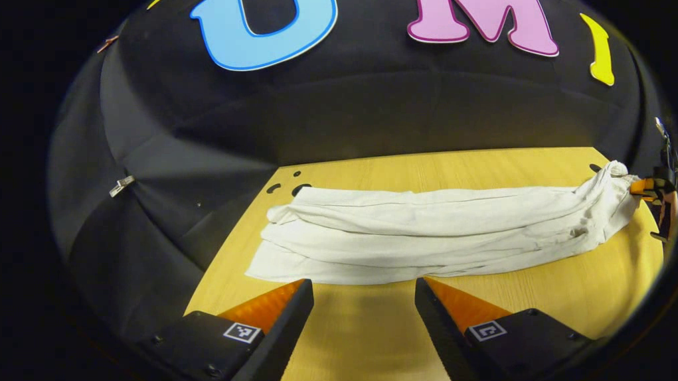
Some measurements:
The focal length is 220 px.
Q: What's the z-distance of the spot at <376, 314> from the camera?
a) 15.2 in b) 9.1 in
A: b
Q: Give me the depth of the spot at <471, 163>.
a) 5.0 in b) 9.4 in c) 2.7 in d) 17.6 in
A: d
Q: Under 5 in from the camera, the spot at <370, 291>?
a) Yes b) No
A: b
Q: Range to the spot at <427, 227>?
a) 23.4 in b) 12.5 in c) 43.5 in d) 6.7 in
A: b
